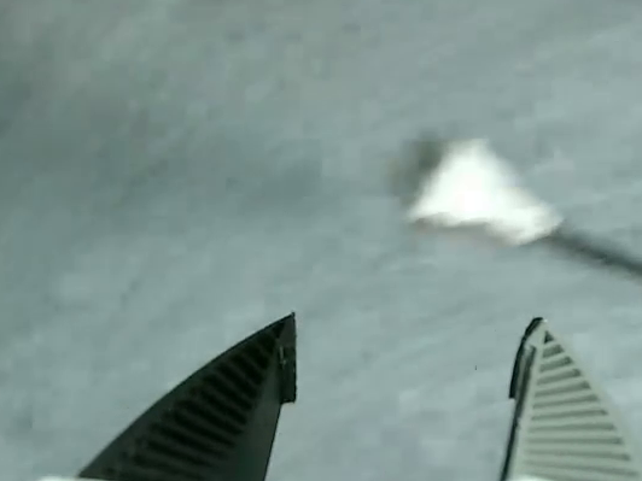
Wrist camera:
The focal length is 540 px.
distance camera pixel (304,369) 19.2 cm
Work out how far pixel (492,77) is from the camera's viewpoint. 15.9 cm
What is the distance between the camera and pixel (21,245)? 18.9 cm
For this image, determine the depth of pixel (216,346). 19.3 cm
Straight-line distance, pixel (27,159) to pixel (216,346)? 8.8 cm
